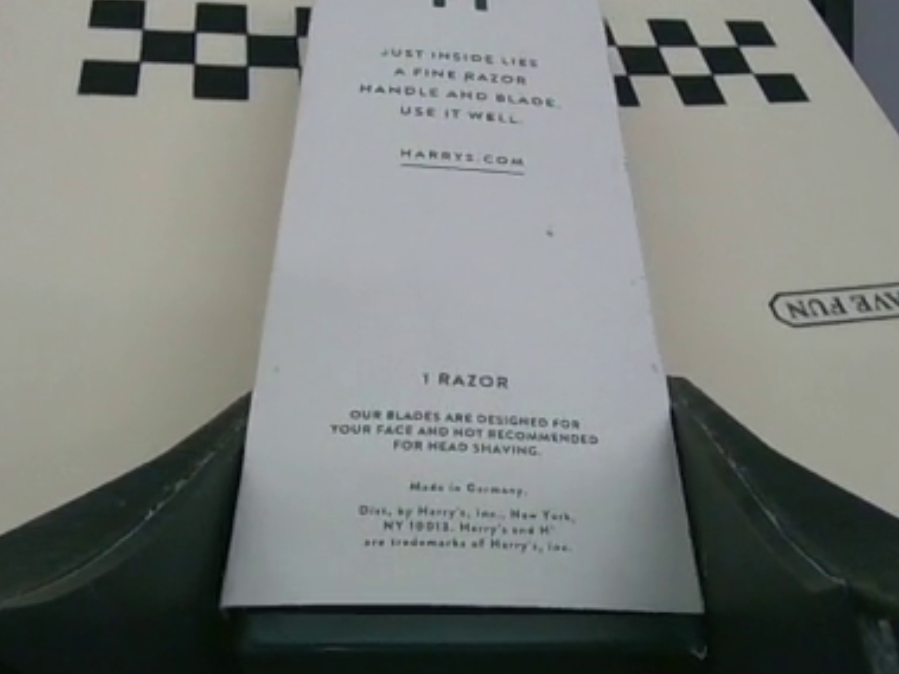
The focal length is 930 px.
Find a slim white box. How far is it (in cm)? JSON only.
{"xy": [463, 452], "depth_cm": 11.6}
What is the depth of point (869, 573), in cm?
7.3
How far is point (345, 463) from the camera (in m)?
0.112
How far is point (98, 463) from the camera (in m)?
0.149
